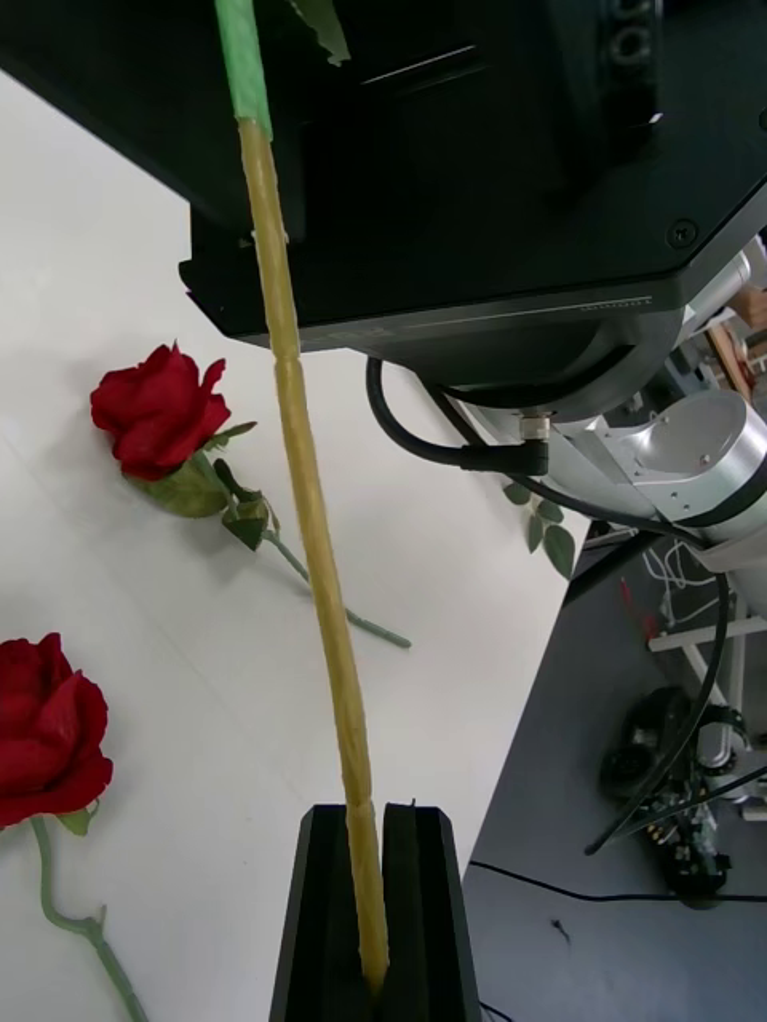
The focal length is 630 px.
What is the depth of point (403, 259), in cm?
12.2
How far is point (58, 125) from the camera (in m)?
0.446
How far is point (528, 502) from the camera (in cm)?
76.5
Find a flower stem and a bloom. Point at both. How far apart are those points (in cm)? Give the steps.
Flower stem: pixel (95, 931), depth ≈ 29.7 cm
Bloom: pixel (51, 728), depth ≈ 25.6 cm
Gap in the image plane ≈ 11.2 cm
Depth gap = 29.7 − 25.6 = 4.1 cm
Distance = √(gap in the image plane² + depth gap²) = √(11.2² + 4.1²) = 11.9 cm
